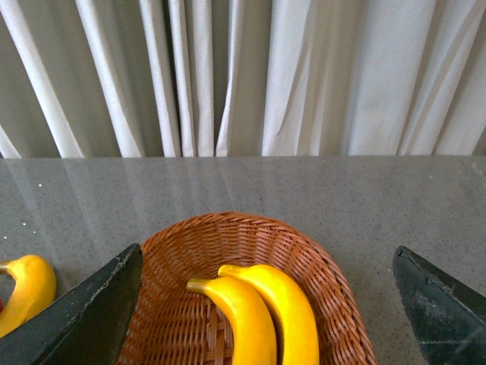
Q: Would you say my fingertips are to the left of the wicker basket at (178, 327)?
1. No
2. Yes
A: 1
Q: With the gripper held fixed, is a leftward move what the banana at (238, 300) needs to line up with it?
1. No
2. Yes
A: 1
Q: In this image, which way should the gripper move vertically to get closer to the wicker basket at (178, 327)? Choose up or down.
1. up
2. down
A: 2
